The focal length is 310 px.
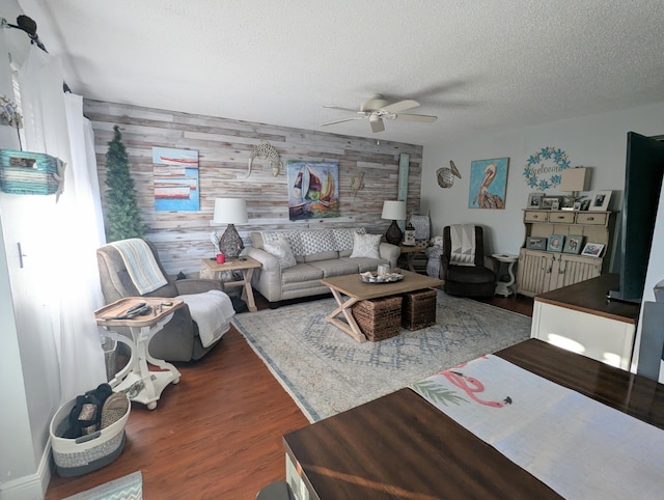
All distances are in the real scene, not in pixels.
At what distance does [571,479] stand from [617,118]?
4.41m

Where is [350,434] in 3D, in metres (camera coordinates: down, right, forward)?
(0.41, 0.04, 0.71)

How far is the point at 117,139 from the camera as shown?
345 centimetres

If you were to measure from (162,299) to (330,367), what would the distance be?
1.38 m

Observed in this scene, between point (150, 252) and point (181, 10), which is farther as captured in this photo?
point (150, 252)

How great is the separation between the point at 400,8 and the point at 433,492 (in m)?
2.10

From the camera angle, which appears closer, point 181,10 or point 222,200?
point 181,10

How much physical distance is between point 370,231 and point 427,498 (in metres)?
5.17

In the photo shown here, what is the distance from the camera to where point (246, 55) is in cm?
226

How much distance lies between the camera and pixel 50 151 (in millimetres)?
1680

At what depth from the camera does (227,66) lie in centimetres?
246

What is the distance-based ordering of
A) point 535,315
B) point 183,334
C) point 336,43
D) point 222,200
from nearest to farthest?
1. point 535,315
2. point 336,43
3. point 183,334
4. point 222,200

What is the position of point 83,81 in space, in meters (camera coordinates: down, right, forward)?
(-1.53, -2.26, 2.86)

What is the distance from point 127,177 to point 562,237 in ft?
17.2

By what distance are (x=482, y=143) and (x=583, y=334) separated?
4.03 meters

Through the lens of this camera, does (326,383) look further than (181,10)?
Yes

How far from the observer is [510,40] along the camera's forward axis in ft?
6.59

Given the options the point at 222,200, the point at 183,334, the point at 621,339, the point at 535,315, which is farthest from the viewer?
the point at 222,200

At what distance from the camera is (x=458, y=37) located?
6.51ft

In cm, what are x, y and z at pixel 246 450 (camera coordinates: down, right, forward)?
(111, -47, 174)

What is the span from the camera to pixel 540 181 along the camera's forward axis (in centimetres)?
420

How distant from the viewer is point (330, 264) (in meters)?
4.40

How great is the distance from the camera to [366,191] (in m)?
5.45
